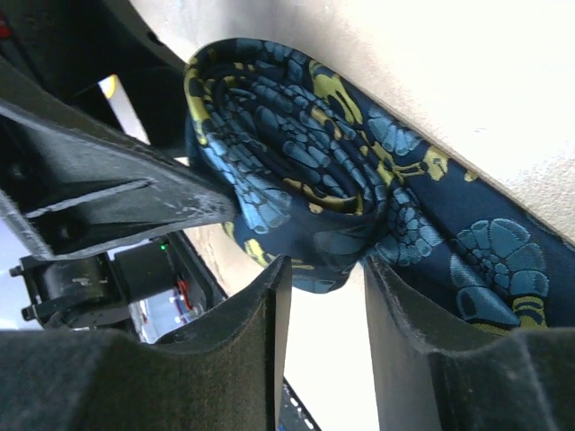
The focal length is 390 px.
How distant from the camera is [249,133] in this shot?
0.154m

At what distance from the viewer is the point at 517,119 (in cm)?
10.1

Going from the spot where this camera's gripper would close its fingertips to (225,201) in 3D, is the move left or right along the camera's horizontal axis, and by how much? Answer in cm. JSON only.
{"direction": "left", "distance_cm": 3.9}

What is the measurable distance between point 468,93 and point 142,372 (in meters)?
0.111

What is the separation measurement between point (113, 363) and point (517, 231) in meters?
0.108

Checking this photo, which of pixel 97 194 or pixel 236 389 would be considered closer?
pixel 236 389

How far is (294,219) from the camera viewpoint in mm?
139

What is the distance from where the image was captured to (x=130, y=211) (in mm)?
168

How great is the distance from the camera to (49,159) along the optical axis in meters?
0.158

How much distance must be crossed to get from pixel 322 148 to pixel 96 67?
5.00 inches

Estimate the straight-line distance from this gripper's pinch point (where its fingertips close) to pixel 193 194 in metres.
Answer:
0.058

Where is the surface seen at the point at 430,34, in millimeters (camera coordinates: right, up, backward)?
(44, 56, -117)

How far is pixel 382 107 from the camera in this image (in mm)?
143

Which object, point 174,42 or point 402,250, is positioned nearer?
point 402,250

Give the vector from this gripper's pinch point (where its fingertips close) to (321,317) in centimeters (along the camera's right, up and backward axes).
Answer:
(0.5, -4.4, -8.5)

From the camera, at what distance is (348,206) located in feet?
0.460

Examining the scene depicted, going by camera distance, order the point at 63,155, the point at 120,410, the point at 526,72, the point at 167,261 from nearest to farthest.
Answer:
1. the point at 120,410
2. the point at 526,72
3. the point at 63,155
4. the point at 167,261

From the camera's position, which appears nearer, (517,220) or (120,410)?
(120,410)

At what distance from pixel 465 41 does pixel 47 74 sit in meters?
0.173

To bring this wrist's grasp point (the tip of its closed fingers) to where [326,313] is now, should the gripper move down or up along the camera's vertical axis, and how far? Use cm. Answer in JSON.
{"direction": "down", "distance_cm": 4.0}

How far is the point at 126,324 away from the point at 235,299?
40.5cm

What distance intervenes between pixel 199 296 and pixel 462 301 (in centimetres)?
34.9

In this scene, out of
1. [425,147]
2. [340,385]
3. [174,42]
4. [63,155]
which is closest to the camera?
[425,147]

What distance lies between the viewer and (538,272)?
10.3cm

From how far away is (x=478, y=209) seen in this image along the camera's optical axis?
0.378 feet

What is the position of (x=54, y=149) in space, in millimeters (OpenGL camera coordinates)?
(-86, 24, -154)

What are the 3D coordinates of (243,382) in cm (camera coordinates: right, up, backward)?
(-0.8, -3.0, -7.1)
